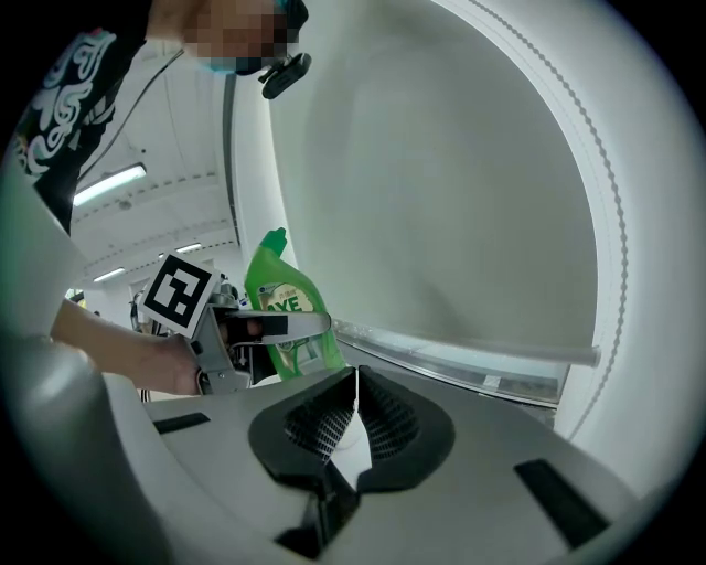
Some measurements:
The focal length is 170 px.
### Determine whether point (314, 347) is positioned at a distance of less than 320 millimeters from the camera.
yes

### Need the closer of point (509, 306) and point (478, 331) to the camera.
point (509, 306)

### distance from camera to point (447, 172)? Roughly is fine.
158 millimeters

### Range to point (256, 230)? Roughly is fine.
653 millimeters

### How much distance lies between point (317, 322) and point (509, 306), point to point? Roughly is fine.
215 millimeters

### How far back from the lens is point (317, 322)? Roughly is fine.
182 millimeters

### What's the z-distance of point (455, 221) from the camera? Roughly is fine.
171 millimeters

